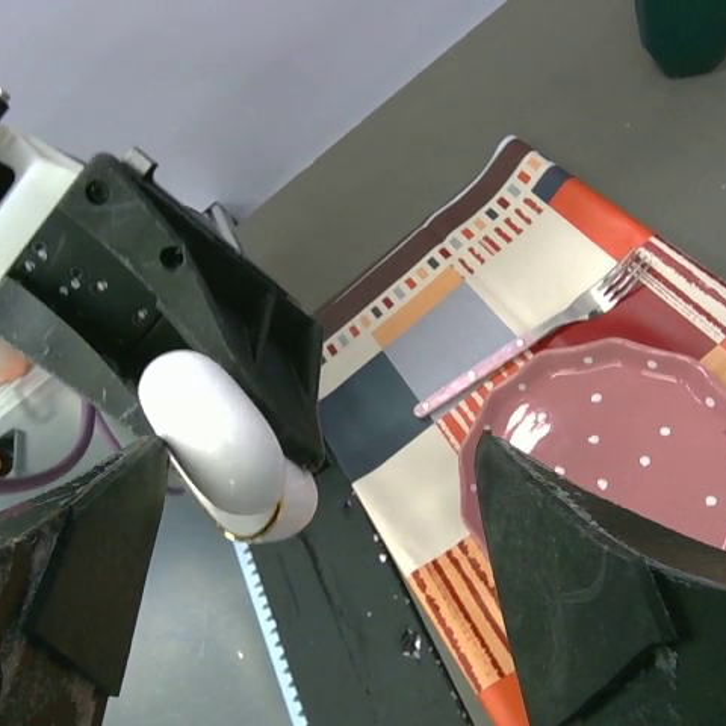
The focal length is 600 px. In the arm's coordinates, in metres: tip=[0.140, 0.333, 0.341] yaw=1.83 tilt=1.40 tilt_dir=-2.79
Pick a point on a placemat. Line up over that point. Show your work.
Placemat: pixel (527, 235)
Going straight down, the gripper lands at: (547, 600)
Offset right in the image ≈ 0.034 m, ignoring height (the point only appears left of the landing spot because of the viewpoint)
Offset up in the image ≈ 0.299 m
Image right, in the arm's axes = (cos(yaw), sin(yaw)) = (cos(1.83), sin(1.83)) = (-0.256, 0.967)
Image up, in the arm's axes = (-sin(yaw), cos(yaw)) = (-0.967, -0.256)
Move = offset right · image right + offset up · image up = 0.034 · (-0.256, 0.967) + 0.299 · (-0.967, -0.256) = (-0.298, -0.044) m
New position = tip + move = (0.140, 0.333) + (-0.298, -0.044) = (-0.158, 0.289) m
Length of the move = √((-0.298)² + (-0.044)²) = 0.301 m
Already lined up (within 0.02 m)? 0.301 ≥ 0.02, so no
